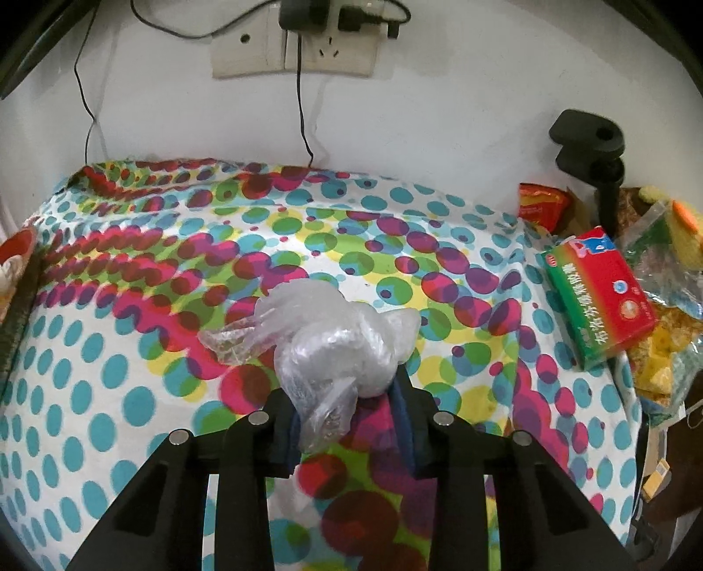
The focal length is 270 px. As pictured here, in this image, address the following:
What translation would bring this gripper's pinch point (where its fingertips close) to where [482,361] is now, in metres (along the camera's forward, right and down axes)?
(0.011, 0.075, 0.000)

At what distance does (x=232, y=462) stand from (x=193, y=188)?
0.902 feet

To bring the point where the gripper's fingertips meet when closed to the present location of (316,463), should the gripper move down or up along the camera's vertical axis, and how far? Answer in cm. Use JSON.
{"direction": "down", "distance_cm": 4.0}

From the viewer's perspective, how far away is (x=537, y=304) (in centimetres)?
18.6

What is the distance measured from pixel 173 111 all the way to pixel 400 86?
0.875 ft

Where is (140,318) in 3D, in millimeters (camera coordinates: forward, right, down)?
(143, -142, 14)

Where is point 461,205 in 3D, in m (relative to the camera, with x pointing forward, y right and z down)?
(0.265, 0.120, -0.101)

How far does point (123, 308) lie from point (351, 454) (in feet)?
0.592

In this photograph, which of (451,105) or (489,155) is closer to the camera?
(451,105)

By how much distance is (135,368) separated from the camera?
0.399 ft

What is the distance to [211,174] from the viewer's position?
10.27 inches

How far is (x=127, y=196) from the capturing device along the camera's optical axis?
0.775ft

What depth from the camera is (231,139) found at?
0.838 feet

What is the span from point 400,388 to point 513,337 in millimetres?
87

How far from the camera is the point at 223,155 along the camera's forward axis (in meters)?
0.272

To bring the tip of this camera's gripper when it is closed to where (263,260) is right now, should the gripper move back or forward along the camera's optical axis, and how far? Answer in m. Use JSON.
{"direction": "forward", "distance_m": 0.056}

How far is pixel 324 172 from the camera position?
269 mm

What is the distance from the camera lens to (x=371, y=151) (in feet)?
0.841

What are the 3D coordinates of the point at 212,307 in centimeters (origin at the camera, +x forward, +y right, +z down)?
(15.6, -8.7, 0.6)

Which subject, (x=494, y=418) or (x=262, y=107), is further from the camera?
(x=262, y=107)

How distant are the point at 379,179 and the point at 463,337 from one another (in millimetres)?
188

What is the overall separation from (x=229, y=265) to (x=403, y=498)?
180 mm

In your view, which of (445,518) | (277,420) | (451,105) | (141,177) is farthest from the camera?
(141,177)

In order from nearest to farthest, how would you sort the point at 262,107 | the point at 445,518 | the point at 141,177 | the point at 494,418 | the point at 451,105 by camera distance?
the point at 445,518 → the point at 494,418 → the point at 451,105 → the point at 262,107 → the point at 141,177

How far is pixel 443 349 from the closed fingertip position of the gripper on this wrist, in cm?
5.9

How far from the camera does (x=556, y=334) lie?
168 mm

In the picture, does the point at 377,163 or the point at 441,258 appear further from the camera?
the point at 377,163
